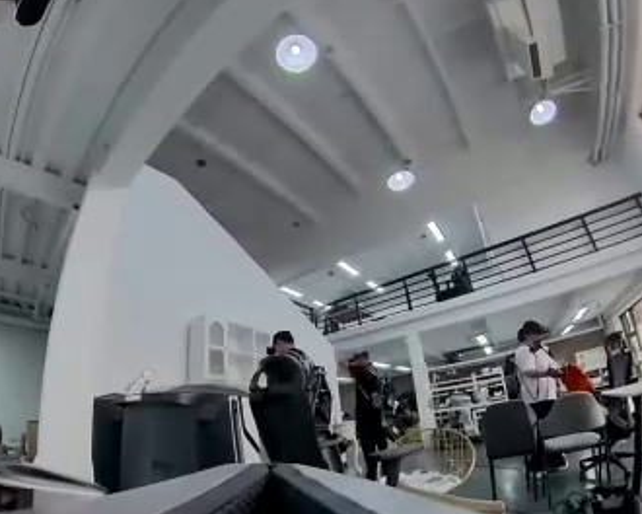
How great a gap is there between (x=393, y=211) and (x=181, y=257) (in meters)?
5.081

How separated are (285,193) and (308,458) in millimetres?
6403

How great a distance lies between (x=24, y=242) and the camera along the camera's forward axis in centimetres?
214.3

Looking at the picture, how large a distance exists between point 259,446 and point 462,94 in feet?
20.502

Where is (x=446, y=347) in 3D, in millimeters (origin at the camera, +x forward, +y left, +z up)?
(6261, -2861, -1921)

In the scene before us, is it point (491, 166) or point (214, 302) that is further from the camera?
point (491, 166)

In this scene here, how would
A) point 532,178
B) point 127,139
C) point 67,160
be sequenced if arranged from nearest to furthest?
point 127,139
point 67,160
point 532,178

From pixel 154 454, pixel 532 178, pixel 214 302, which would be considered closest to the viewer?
pixel 154 454

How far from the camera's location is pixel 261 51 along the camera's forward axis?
4.357 metres

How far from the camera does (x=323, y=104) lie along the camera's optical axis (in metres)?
5.302

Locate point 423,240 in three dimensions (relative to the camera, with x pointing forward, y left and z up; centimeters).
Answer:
(685.5, -234.9, 41.7)

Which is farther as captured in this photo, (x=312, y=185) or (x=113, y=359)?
(x=312, y=185)

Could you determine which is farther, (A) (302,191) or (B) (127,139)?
(A) (302,191)

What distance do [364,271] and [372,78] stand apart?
4.265m

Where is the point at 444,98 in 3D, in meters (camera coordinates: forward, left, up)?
(5.317, -2.329, 2.994)

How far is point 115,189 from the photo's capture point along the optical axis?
1.651 m

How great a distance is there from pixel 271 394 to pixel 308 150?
5.707 metres

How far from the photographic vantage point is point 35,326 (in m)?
2.984

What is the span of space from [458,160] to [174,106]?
624.0cm

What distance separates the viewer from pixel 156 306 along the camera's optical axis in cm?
242.6

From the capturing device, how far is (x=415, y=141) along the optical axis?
6128 millimetres

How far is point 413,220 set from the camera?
6.602 metres

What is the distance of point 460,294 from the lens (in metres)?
5.712
